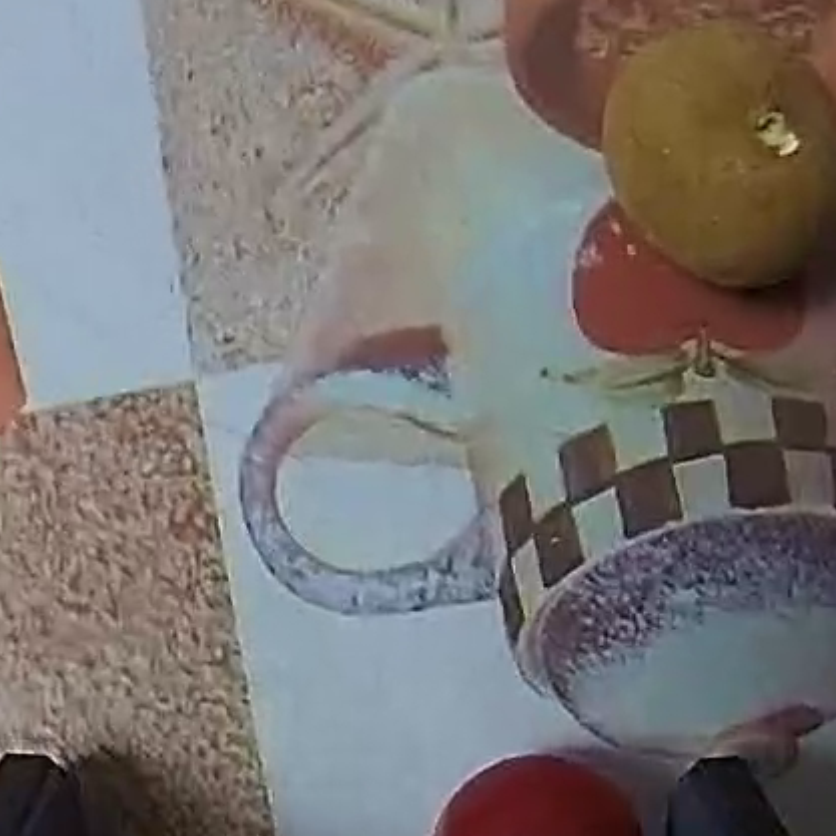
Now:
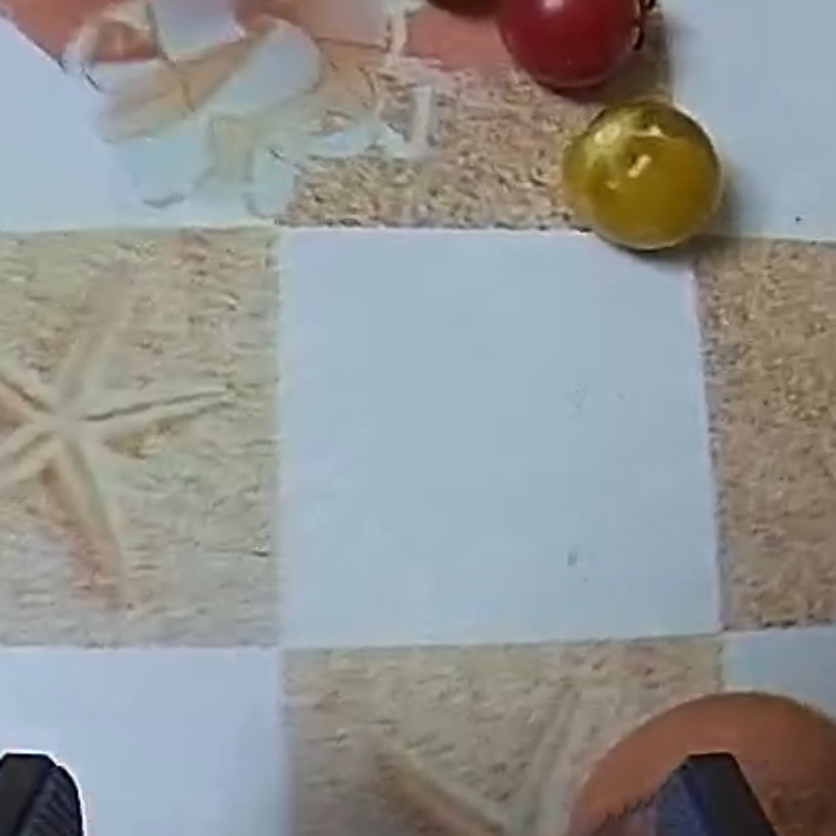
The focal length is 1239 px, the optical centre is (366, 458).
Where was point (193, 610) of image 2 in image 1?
out of view
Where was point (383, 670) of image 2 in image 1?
out of view
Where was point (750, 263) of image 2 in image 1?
out of view
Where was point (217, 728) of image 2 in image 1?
out of view
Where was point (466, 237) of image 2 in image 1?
out of view
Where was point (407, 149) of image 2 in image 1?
out of view
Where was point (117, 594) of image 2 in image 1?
out of view
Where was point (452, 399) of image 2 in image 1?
out of view
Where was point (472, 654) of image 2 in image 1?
out of view
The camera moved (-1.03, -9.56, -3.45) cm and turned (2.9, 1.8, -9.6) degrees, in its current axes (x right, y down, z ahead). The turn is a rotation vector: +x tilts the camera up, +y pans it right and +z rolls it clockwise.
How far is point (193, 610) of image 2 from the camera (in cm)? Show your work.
Match in image 1: out of view, so can't triangulate
Estimated depth ~ 17.7 cm
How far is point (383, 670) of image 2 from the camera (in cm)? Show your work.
Match in image 1: out of view, so can't triangulate
Estimated depth ~ 17.8 cm
